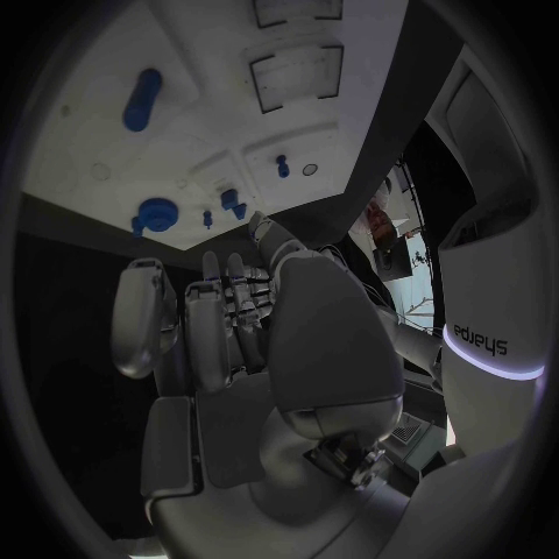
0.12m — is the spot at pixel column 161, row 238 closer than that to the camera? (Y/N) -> N
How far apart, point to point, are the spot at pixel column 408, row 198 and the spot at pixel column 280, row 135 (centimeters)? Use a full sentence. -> A string stretched from the spot at pixel column 408, row 198 to the spot at pixel column 280, row 135 would measure 307.0cm.
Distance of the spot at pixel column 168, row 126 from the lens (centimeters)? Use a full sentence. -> The z-distance from the camera to the spot at pixel column 168, row 126 is 9.2cm.
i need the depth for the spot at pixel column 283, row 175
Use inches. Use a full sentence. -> Seen from the camera, the spot at pixel column 283, row 175 lies at a depth of 6.8in.
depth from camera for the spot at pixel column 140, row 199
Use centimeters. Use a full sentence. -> From the lens, the spot at pixel column 140, row 199 is about 15.2cm away.
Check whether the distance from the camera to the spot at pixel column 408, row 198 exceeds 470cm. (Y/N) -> N
